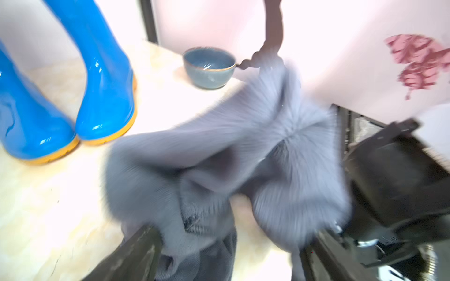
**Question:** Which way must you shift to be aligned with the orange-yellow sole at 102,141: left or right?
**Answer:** Pretty sure it's left.

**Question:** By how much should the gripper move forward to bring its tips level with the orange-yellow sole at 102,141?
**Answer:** 18 centimetres in the pointing direction.

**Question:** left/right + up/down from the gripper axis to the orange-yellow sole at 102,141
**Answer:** It's 21 centimetres left and 4 centimetres down in the gripper's frame.

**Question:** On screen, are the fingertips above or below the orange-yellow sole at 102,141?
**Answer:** The fingertips appear below the orange-yellow sole at 102,141 in the frame.

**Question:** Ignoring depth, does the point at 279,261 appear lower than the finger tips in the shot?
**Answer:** Yes.

